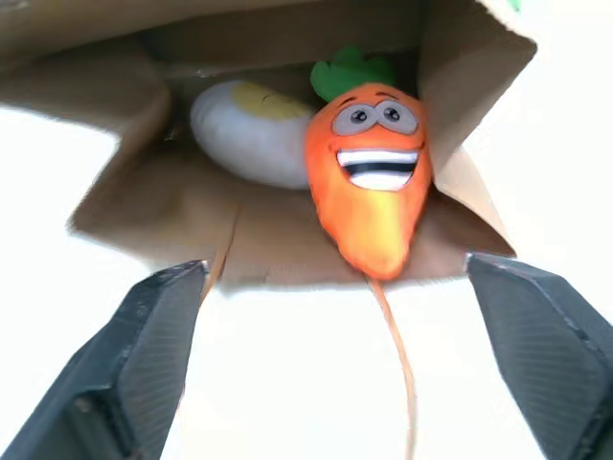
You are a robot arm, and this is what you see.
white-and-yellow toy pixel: (251, 128)
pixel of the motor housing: motor housing not visible
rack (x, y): not in view
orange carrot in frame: yes
